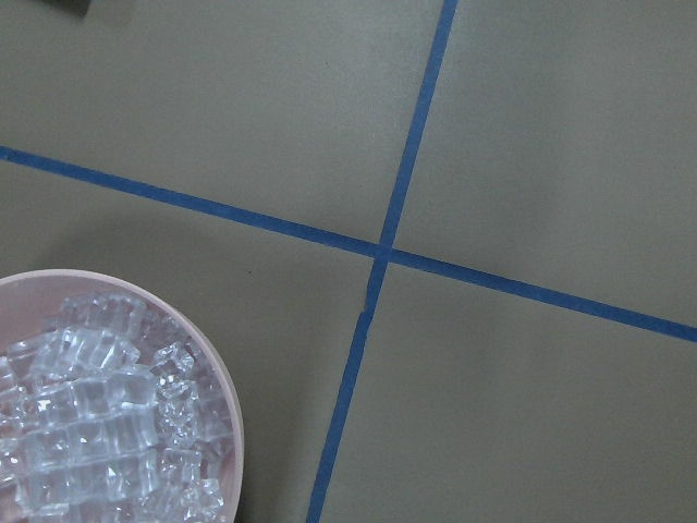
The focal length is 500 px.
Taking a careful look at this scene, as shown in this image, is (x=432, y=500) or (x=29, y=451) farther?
(x=432, y=500)

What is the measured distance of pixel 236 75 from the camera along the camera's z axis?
376 millimetres

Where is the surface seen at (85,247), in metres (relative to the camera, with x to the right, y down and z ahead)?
(-0.193, -0.009, 0.368)

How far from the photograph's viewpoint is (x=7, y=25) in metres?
0.383

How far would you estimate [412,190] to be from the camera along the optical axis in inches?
14.41

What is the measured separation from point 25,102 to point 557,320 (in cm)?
42.3

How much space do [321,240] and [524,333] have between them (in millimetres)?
159

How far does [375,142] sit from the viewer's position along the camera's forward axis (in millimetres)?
369

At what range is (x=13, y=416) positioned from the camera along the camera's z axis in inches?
12.32

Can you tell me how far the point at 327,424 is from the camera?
1.164 ft

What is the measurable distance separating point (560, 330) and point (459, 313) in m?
0.072

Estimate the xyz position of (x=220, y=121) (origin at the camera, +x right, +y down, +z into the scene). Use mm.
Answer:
(-96, -103, 373)

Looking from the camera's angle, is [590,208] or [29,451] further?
[590,208]

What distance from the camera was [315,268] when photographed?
14.30 inches

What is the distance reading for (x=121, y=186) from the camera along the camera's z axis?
37.1 cm

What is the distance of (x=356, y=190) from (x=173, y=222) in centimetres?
13.6

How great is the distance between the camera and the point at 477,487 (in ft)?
1.146

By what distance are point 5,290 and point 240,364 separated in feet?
0.493

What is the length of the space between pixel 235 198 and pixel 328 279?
0.090 meters

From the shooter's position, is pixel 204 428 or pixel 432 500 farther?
pixel 432 500

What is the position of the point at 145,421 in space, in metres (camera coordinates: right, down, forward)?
(-0.123, 0.097, 0.302)
